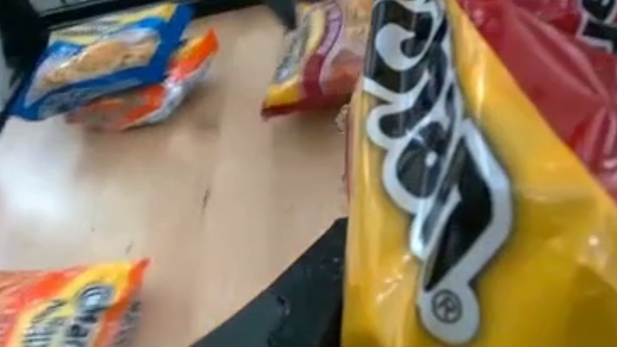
<question>Would you say the surface at (338, 137) or the red packet at (541, 171) is farther from the camera? Tell me briefly.</question>
<answer>The surface at (338, 137), by depth.</answer>
<question>Please compute the straight-line distance between the surface at (444, 141) and the red packet at (541, 171). Tell me briefly.</question>
<answer>I'd say 0.5 inches.</answer>
<question>Estimate the distance that separates the surface at (412, 61) and the surface at (338, 137). Tell me briefly.</question>
<answer>~14.2 inches</answer>
<question>Report the point-to-point distance between the surface at (526, 232) and the surface at (95, 83). Tell me briefly.</question>
<answer>About 18.5 inches apart.</answer>
<question>the depth at the surface at (526, 232)? Tell me briefly.</question>
<answer>Roughly 2.2 inches from the viewpoint.</answer>
<question>nearer the camera? the surface at (412, 61) or the surface at (75, 127)
Tell me briefly.</question>
<answer>I'd say the surface at (412, 61).</answer>
<question>Depth of the surface at (409, 242) from the viewer? Tell me briefly.</question>
<answer>The depth is 2.6 inches.</answer>
